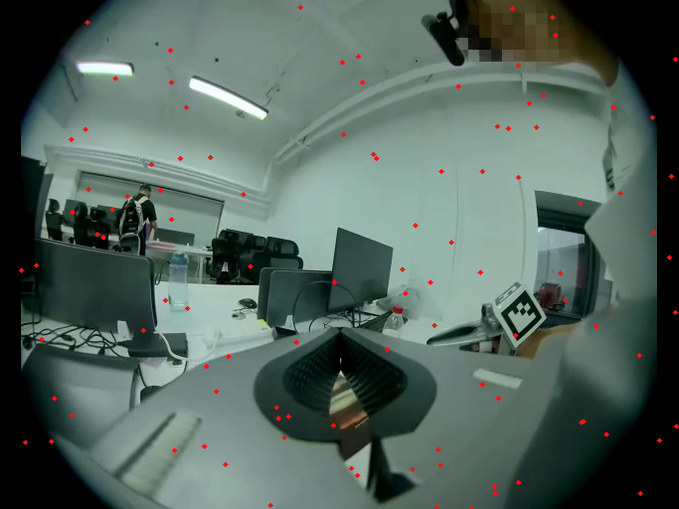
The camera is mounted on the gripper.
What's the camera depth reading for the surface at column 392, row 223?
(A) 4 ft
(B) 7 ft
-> A
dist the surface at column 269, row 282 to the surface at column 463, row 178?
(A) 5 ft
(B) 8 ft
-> A
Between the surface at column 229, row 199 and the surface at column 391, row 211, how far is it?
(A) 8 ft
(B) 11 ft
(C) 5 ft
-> B
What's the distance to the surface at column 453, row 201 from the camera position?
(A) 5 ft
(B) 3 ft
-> B
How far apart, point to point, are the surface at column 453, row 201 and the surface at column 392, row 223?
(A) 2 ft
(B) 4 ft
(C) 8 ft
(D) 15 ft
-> A
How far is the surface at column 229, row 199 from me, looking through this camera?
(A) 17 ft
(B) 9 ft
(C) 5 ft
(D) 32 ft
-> B
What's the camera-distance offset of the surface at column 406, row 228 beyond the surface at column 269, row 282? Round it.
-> 2 ft
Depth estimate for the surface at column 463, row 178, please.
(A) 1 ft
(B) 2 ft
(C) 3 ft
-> C
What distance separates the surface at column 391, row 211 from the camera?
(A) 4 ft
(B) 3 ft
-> A
